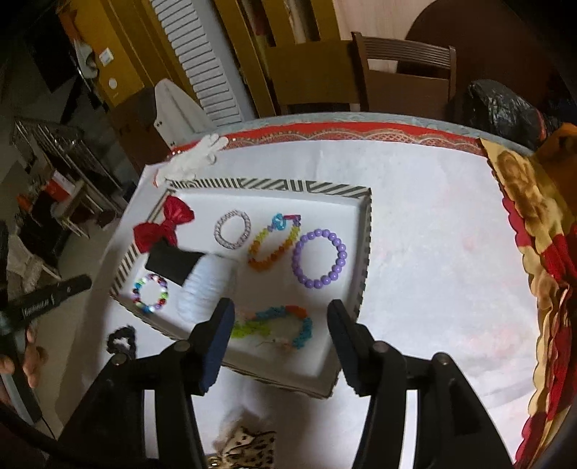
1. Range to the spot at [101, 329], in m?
0.274
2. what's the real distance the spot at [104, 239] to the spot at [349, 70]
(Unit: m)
2.453
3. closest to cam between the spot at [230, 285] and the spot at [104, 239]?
spot at [230, 285]
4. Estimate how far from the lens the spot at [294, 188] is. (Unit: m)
0.283
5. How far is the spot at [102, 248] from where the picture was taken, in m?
1.698
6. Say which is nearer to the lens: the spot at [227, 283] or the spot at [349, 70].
spot at [227, 283]
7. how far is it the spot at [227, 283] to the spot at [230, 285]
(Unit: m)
0.007
